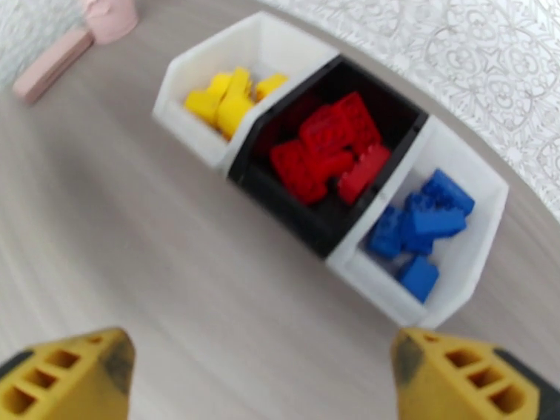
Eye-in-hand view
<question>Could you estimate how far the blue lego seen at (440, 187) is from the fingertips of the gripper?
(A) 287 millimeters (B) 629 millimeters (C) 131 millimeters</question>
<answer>(A) 287 millimeters</answer>
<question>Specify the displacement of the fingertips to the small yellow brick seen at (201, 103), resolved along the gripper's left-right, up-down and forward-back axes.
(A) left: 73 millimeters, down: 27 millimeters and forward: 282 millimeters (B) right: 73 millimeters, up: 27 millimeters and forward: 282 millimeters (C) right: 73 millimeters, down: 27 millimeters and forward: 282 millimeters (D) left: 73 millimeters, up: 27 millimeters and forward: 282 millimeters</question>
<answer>(D) left: 73 millimeters, up: 27 millimeters and forward: 282 millimeters</answer>
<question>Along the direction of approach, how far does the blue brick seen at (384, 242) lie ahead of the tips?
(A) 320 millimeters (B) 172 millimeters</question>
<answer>(B) 172 millimeters</answer>
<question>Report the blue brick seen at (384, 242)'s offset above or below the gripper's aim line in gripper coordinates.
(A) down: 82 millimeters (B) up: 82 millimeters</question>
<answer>(A) down: 82 millimeters</answer>
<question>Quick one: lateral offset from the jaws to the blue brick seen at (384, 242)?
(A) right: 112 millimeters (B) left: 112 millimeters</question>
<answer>(A) right: 112 millimeters</answer>
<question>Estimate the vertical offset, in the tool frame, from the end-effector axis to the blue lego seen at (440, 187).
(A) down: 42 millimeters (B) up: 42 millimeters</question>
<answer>(A) down: 42 millimeters</answer>
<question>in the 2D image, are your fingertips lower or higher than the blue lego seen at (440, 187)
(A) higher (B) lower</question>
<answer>(B) lower</answer>
